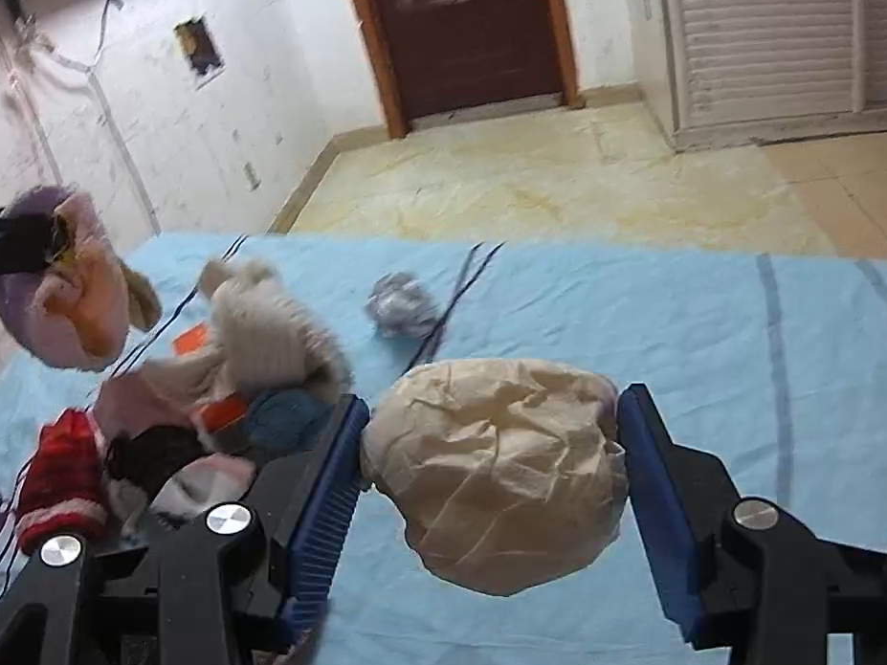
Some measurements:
Question: Check this for me: is the small grey crumpled paper wad narrower than 4.5 centimeters?
1: Yes
2: No
Answer: 1

Question: Ignoring horizontal offset, is the small grey crumpled paper wad down or up from the crumpled beige paper ball in the frame?
1: down
2: up
Answer: 2

Question: Imagine the robot picked up the crumpled beige paper ball and placed it at the small grey crumpled paper wad. Would it have moved the object closer to the camera or farther from the camera?
1: farther
2: closer
Answer: 1

